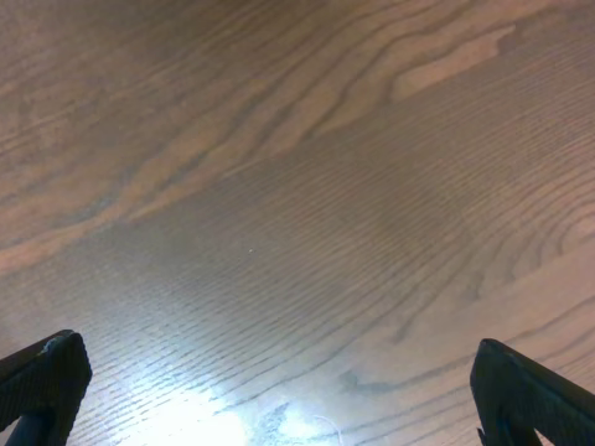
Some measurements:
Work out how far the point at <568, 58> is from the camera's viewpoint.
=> 13.6 in
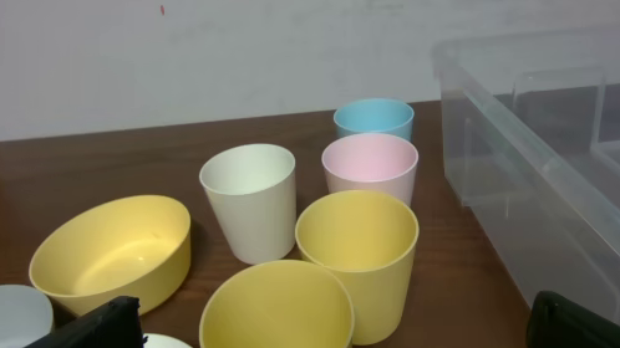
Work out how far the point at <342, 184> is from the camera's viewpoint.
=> 11.8 in
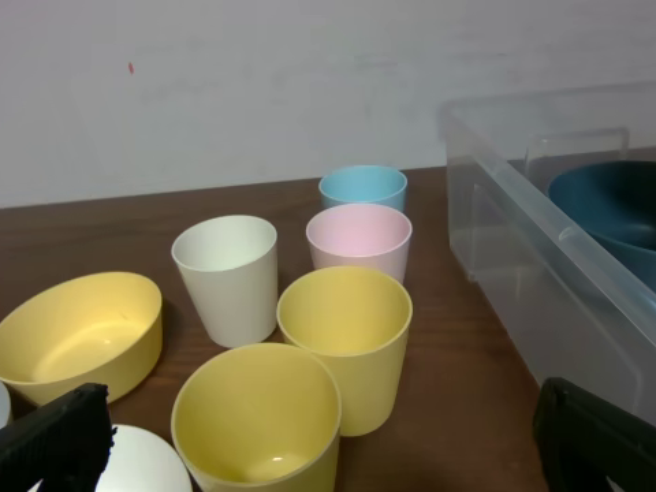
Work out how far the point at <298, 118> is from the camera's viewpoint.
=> 22.4 in
